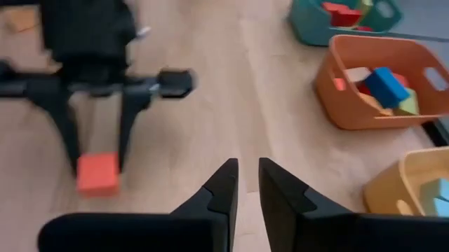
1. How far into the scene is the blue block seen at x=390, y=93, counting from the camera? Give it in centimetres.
34.3 cm
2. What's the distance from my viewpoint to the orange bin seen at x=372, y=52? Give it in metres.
0.392 m
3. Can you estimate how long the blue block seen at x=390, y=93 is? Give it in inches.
2.4 in
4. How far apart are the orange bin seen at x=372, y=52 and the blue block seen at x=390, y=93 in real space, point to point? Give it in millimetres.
92 mm
